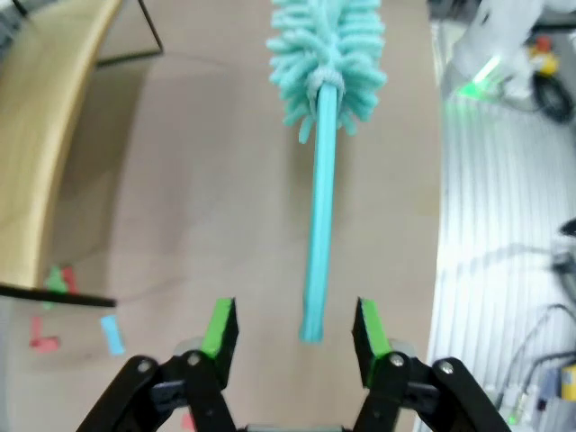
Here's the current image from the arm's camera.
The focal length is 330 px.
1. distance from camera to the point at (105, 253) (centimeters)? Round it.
Close to 39 centimeters.
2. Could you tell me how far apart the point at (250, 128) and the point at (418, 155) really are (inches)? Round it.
Close to 9 inches.
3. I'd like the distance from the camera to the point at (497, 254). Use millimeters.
It's 532 millimeters away.
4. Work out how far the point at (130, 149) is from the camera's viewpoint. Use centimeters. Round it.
Estimated at 42 centimeters.
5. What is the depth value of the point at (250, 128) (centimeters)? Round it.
It's 43 centimeters away.
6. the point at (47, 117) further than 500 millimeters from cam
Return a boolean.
false
